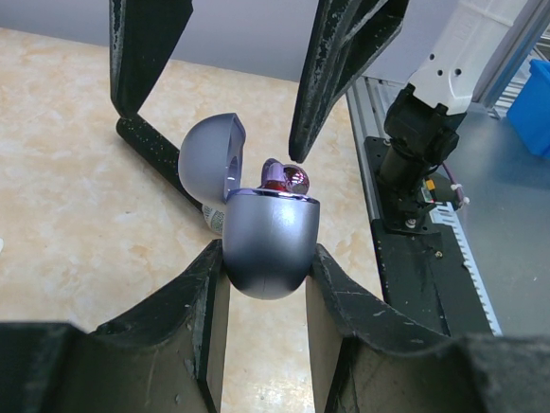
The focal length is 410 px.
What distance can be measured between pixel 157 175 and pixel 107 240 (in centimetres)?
11.7

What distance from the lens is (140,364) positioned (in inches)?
1.83

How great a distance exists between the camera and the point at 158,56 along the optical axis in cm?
15.2

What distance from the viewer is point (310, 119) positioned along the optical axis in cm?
12.6

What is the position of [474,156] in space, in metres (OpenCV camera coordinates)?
(0.341, -0.085, 0.702)

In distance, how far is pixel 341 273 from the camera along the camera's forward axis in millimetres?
111

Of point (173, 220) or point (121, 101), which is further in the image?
point (173, 220)

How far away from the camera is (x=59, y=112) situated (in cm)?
57.4

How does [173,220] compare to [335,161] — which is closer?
[173,220]

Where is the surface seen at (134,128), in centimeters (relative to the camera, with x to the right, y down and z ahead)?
(-18.5, -10.3, 53.3)

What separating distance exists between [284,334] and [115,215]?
0.24 meters

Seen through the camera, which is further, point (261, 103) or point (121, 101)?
point (261, 103)

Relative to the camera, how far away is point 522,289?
514 mm

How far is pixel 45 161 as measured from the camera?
0.51 m

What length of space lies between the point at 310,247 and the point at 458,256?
47.2 centimetres

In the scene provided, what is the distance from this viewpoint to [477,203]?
616 millimetres

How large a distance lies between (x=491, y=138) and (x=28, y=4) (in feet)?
2.90

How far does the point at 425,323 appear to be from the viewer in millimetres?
452

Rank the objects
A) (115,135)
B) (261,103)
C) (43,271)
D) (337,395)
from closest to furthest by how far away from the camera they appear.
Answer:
(337,395) < (43,271) < (115,135) < (261,103)

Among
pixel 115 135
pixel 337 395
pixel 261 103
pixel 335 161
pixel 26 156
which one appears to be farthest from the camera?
pixel 261 103

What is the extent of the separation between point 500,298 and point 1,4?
94.0 centimetres

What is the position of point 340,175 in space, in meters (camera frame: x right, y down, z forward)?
(0.096, -0.045, 0.603)

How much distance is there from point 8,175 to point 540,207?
29.46 inches
